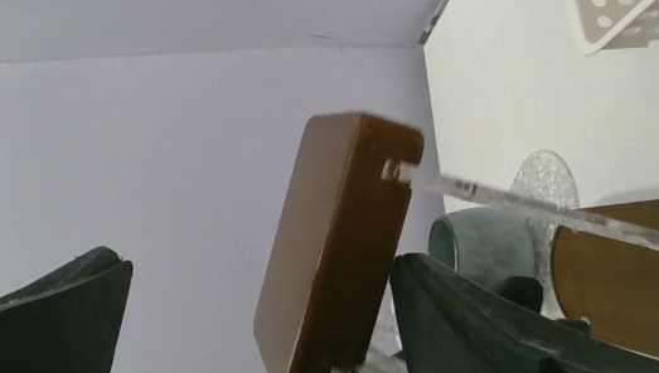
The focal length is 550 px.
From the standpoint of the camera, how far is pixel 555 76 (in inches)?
20.86

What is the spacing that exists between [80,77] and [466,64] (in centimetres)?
60.3

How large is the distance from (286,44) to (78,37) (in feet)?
1.09

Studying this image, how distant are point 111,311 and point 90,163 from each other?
0.77 m

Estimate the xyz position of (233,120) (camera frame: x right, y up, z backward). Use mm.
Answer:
(-158, 108, -876)

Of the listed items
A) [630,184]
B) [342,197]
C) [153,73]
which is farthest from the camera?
[153,73]

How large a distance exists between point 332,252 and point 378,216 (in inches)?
0.56

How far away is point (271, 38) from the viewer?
2.915 feet

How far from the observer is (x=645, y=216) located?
1.234 ft

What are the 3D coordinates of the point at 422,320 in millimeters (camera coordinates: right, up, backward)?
(21, -31, -127)

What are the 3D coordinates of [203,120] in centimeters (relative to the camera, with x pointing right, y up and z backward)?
(-20.6, 10.8, -86.9)

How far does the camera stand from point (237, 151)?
2.828 ft

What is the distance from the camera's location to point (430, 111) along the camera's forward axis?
0.93 metres

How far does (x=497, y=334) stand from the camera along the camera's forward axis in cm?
9.1

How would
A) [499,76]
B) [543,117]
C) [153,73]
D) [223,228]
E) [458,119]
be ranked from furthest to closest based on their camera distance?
[153,73]
[223,228]
[458,119]
[499,76]
[543,117]

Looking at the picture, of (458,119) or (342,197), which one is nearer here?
(342,197)

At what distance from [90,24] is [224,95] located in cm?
23.3

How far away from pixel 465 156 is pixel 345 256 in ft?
2.08

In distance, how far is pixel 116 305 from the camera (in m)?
0.14

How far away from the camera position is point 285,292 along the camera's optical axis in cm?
15.1

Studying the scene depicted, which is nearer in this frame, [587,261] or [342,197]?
[342,197]

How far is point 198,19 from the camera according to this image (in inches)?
32.04

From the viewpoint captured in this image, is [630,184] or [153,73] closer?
[630,184]
